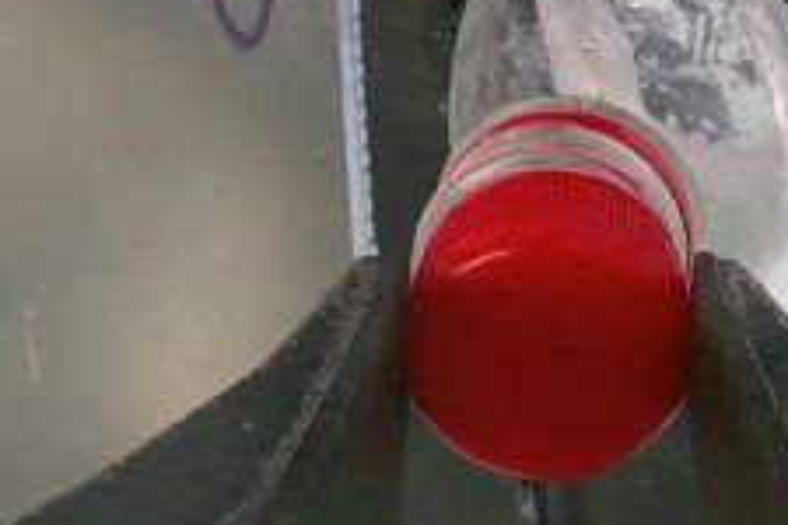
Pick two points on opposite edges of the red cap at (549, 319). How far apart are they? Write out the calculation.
Physical span ~ 3.2 cm
Endpoints: (549, 169), (549, 477)
Apparent span = 477 - 169 = 308 px
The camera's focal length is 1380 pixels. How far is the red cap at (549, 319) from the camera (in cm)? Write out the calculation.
Distance from the camera = focal length * physical span / apparent span = 1380 * 3.2 / 308 = 14.3 cm
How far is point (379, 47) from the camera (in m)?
0.587
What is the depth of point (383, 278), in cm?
13.4
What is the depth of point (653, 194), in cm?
15.3
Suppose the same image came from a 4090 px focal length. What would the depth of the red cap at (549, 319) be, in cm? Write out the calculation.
Distance from the camera = focal length * physical span / apparent span = 4090 * 3.2 / 308 = 42.5 cm
